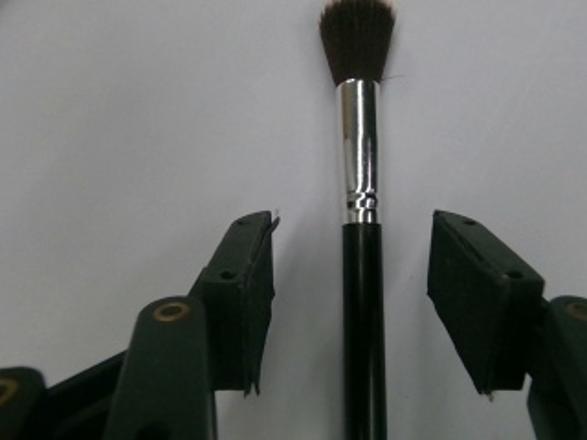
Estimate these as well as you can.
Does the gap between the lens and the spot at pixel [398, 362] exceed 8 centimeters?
yes
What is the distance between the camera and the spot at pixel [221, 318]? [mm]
approx. 70 millimeters
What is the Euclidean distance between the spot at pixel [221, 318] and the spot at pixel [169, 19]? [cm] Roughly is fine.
approx. 12 centimeters
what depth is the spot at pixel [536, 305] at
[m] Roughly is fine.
approx. 0.07 meters
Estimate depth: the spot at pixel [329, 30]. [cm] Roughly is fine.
approx. 13 centimeters
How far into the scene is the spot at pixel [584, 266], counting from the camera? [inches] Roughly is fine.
approx. 5 inches
